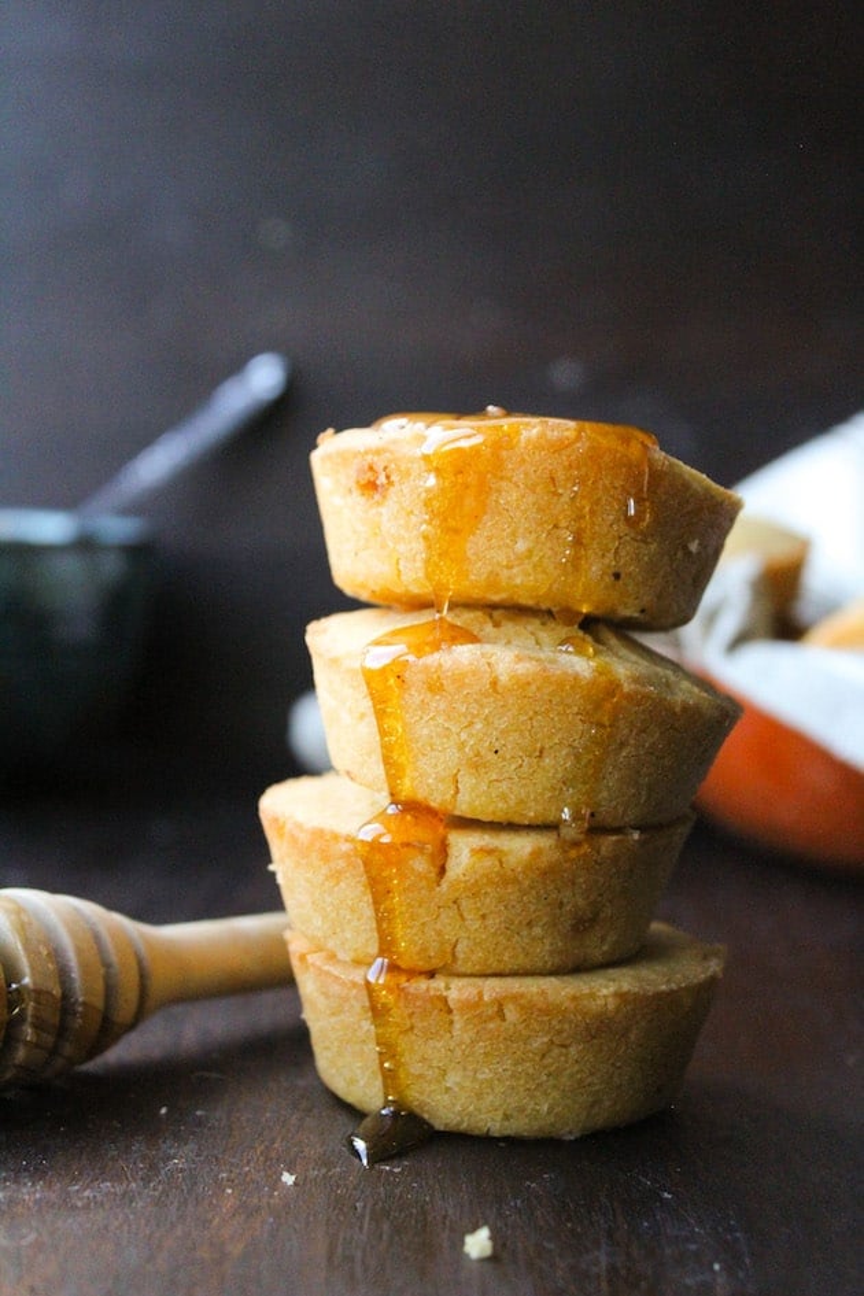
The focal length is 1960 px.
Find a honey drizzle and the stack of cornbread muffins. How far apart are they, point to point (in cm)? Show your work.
Honey drizzle: at (390, 875), depth ≈ 30.3 cm
Stack of cornbread muffins: at (502, 775), depth ≈ 29.8 cm
Difference across the image ≈ 2.3 cm
Depth difference = 30.3 − 29.8 = 0.5 cm
Straight-line distance = √(difference across the image² + depth difference²) = √(2.3² + 0.5²) = 2.4 cm
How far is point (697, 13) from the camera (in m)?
0.317
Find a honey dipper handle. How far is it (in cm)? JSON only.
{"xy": [214, 957], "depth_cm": 34.6}
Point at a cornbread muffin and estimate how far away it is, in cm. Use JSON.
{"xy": [510, 1038], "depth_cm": 30.3}
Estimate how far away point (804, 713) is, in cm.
48.3
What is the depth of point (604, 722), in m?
0.298
